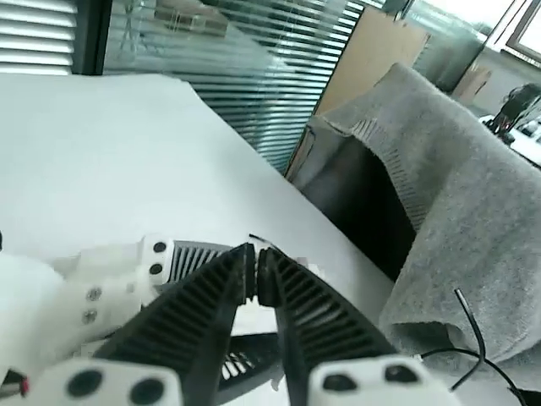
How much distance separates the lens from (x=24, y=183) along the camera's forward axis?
468 millimetres

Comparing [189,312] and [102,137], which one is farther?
[102,137]

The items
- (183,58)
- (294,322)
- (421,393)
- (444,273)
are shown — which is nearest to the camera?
(421,393)

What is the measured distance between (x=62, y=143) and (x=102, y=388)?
0.556 meters

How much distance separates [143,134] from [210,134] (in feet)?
0.423

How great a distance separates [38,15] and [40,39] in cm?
3.9

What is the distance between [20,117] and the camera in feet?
1.846

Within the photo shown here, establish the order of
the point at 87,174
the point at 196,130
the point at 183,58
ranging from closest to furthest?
the point at 87,174
the point at 196,130
the point at 183,58

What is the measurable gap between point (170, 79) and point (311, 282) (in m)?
0.823

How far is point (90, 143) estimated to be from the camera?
57.1 cm

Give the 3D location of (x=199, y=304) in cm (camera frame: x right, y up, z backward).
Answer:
(-1.7, -2.8, -9.9)

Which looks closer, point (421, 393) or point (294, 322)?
point (421, 393)

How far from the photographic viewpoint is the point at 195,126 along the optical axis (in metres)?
0.721

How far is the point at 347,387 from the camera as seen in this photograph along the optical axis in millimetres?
74

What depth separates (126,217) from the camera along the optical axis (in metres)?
0.482

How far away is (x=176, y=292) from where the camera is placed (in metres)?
0.102

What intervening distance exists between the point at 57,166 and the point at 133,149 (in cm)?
11.6

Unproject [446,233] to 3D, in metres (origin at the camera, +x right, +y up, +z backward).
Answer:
(0.190, -0.038, -0.405)

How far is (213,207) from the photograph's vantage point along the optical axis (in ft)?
1.819

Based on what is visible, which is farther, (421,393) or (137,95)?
(137,95)

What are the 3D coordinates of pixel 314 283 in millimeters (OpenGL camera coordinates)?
(13, -24, -106)

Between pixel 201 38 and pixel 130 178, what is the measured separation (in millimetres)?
485

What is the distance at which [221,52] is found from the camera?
3.113ft
